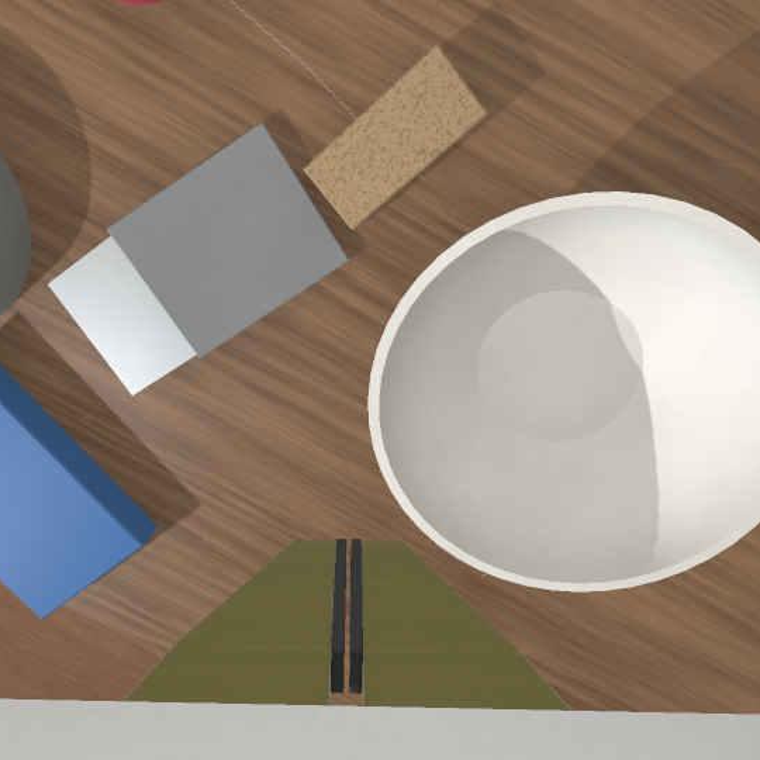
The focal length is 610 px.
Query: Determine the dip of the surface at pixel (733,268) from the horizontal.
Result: 67°
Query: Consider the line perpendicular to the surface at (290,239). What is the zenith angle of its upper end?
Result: 14°
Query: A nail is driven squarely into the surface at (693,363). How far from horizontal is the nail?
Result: 51°
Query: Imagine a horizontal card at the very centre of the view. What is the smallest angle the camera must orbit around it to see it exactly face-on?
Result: 21°
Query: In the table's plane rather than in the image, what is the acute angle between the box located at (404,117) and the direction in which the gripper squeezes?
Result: 41°
